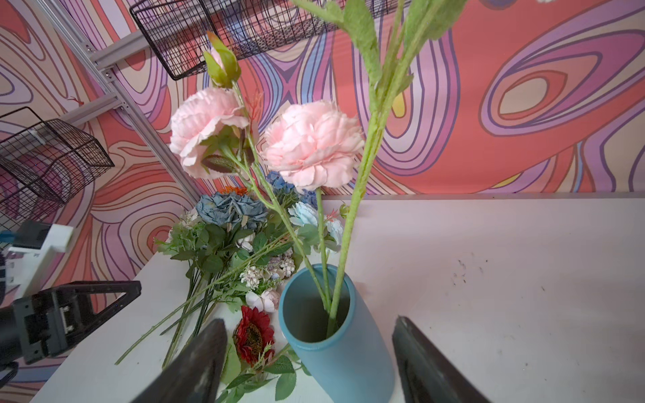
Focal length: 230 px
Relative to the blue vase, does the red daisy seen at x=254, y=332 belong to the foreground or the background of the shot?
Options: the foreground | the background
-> the background
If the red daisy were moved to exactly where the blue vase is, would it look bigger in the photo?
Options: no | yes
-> yes
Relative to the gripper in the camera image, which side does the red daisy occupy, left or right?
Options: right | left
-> left
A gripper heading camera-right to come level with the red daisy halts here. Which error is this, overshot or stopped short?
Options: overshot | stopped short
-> overshot
